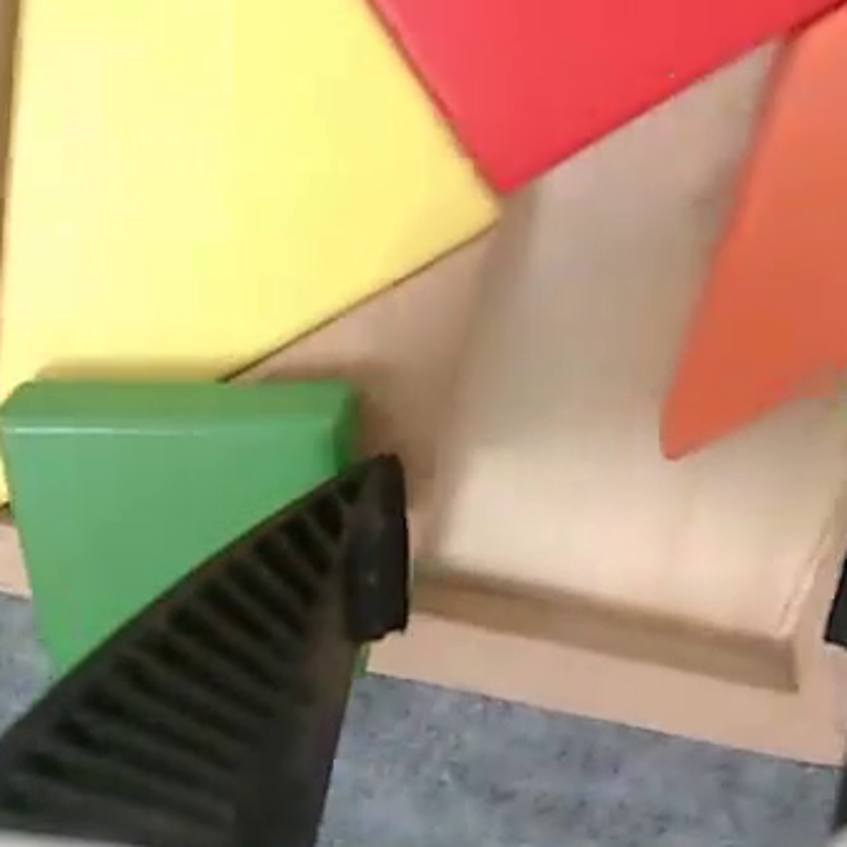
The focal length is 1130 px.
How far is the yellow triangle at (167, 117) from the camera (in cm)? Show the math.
Actual size ≈ 4.4 cm
Edges: (11, 106), (451, 138)
Size in the image = sqrt((451 - 11)^2 + (138 - 106)^2) = 441 px
Distance from the camera = focal length * actual size / size in the image = 1130 * 4.4 / 441 = 11.3 cm
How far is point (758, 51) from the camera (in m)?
0.11
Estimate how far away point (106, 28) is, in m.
0.11
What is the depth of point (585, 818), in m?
0.16
